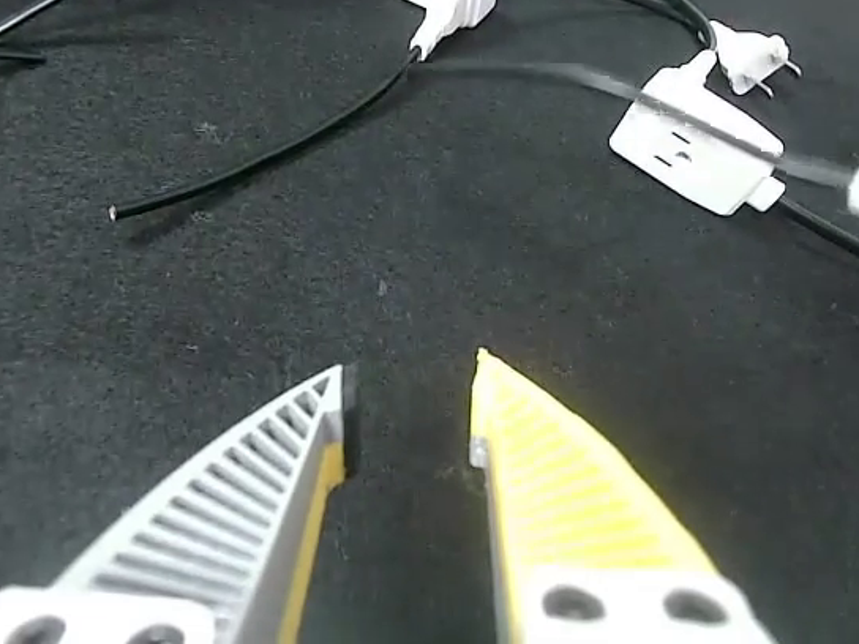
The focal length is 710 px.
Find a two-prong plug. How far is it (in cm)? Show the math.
Location: (747, 52)
Endpoints: (746, 93), (759, 33)
Span in pixels = √((759 - 746)² + (93 - 33)²) = 61 px
Physical span ≈ 2.4 cm
Distance = focal length × physical span / span in pixels = 710 × 2.4 / 61 = 27.9 cm
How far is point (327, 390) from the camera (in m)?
0.122
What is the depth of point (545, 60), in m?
0.287
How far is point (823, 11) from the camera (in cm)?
33.3
